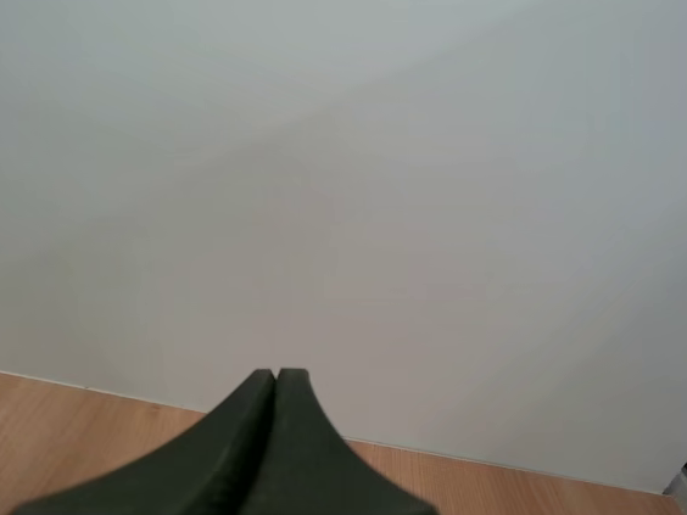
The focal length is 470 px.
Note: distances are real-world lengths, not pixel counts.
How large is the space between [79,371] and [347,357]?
0.859ft

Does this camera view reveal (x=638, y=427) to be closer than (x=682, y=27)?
No

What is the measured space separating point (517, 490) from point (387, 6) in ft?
1.46

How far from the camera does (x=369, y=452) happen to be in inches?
18.24

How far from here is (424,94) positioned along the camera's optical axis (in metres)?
0.33

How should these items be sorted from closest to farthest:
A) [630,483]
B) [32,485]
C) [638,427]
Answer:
1. [32,485]
2. [638,427]
3. [630,483]

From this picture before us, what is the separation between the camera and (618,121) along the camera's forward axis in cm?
33.2

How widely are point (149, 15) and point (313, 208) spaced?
171 millimetres

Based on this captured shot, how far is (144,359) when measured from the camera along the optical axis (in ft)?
1.44

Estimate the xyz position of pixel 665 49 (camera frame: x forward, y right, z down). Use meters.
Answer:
(0.312, 0.211, -0.137)

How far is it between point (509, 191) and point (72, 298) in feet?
1.24

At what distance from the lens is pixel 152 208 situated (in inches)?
14.52

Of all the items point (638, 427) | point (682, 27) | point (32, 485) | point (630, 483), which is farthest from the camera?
point (630, 483)

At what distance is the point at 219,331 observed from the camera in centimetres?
42.2

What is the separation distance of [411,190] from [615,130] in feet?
0.49

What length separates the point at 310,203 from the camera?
0.36 metres

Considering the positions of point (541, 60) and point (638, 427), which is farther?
point (638, 427)

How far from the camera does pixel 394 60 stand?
31.6 centimetres

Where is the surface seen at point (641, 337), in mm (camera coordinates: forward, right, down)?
(414, 260, 70)

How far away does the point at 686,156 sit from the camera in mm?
343

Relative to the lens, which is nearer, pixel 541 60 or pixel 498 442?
pixel 541 60

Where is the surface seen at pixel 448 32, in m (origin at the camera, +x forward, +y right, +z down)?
(0.308, 0.068, -0.147)

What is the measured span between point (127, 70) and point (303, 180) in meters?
0.14
